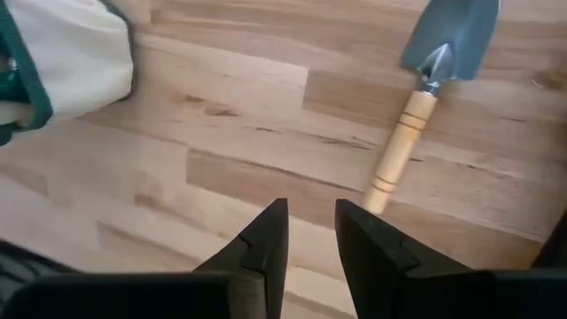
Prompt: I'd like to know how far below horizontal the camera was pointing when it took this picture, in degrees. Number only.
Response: 65

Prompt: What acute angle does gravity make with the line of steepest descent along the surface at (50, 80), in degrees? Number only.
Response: 3

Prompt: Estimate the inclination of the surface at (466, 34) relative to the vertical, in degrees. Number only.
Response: 83

